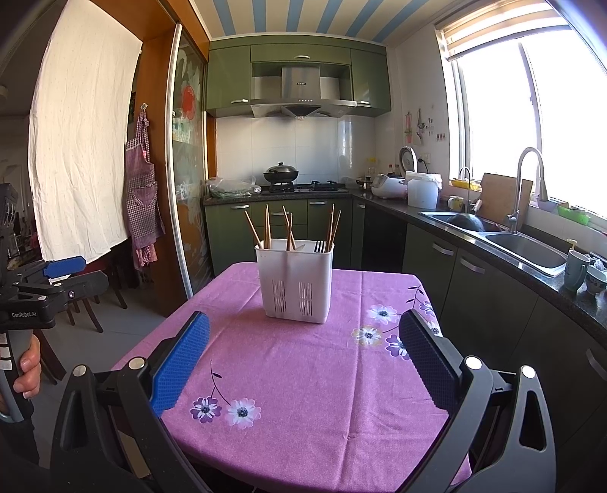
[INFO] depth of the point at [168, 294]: 4.9 ft
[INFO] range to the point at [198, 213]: 5.8 ft
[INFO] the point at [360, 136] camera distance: 7.5 ft
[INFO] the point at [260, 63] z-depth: 5.3 ft
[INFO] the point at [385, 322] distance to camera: 1.5 ft
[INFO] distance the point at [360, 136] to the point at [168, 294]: 7.8 ft
